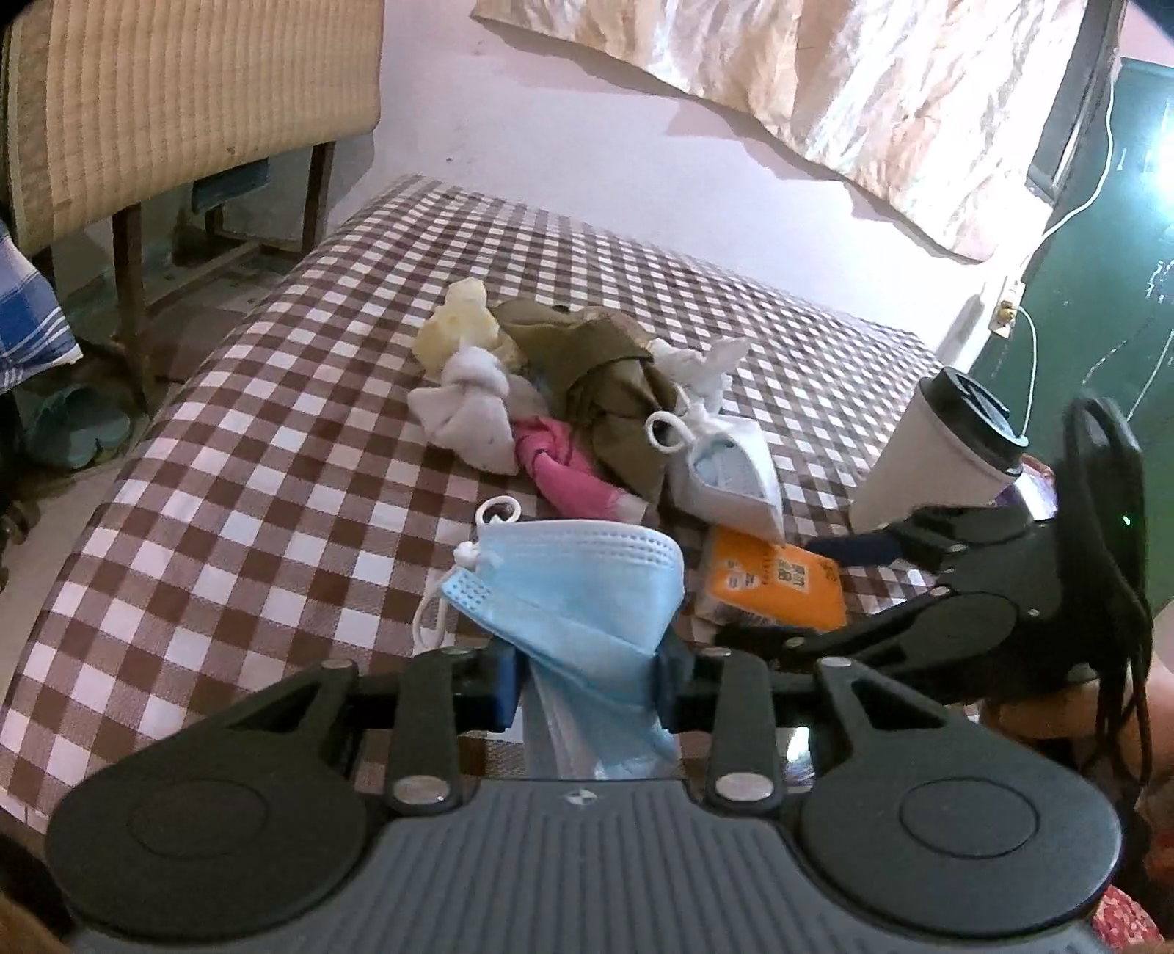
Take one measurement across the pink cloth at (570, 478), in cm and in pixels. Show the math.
Real size ≈ 2.7 cm
Edge pixels: (547, 502), (590, 459)
Size in the image = √((590 − 547)² + (502 − 459)²) = 61 px
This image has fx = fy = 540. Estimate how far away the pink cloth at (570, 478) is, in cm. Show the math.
Depth = focal length × real size ÷ size in the image = 540 × 2.7 ÷ 61 = 23.9 cm
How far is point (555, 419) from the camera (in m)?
0.261
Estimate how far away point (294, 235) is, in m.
1.015
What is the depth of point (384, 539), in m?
0.207
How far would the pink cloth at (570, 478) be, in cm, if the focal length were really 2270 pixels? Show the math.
Depth = focal length × real size ÷ size in the image = 2270 × 2.7 ÷ 61 = 100.5 cm
